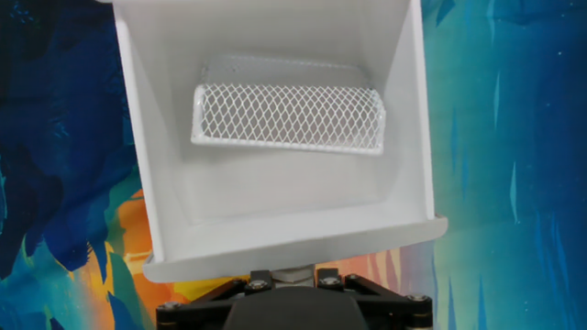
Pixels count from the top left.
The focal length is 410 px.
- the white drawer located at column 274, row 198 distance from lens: 31 cm
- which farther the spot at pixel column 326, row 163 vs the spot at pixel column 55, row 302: The spot at pixel column 55, row 302
